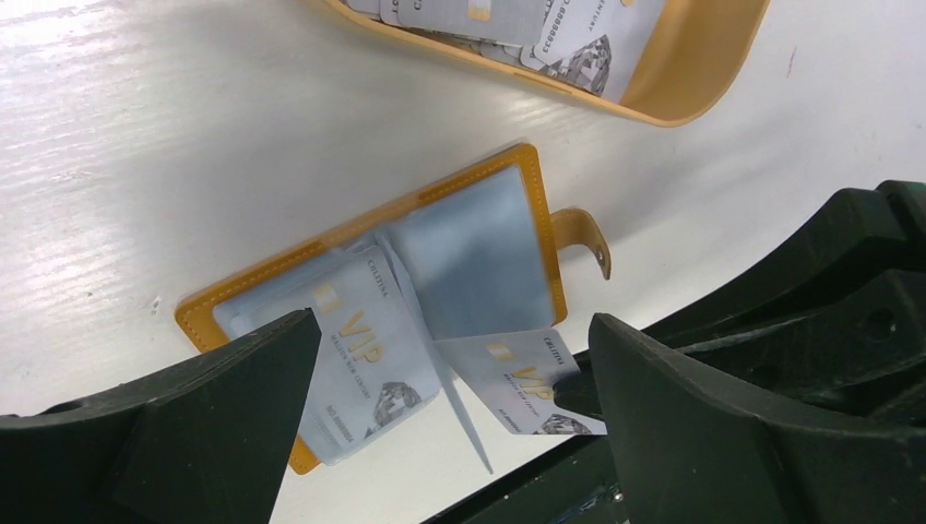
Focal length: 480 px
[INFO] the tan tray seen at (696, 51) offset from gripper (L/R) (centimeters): right by 10.4
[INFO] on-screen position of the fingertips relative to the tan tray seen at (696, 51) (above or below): below
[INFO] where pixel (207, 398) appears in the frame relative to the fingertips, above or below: below
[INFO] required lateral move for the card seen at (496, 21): right
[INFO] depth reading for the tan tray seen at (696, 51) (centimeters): 20.8
